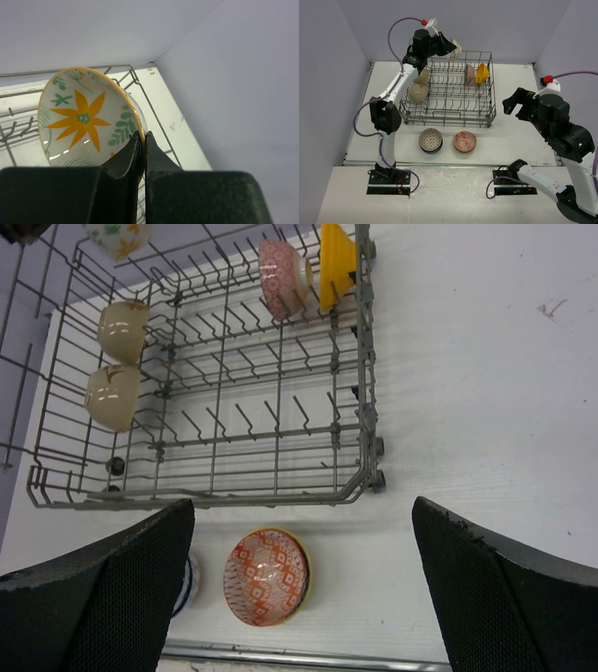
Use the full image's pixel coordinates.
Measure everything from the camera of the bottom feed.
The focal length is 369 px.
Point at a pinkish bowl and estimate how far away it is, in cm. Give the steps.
Location: (282, 266)
Endpoints: (260, 282), (313, 275)
Size in the image = √((313 - 260)² + (282 - 275)²) = 53 px
Real size ≈ 7.6 cm
Distance from the camera = focal length · real size / size in the image = 369 · 7.6 / 53 = 52.9 cm
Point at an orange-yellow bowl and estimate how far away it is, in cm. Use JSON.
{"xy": [334, 262], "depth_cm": 46.7}
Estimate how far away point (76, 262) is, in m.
0.65
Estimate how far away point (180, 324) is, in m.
0.68
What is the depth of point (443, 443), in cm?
49.1
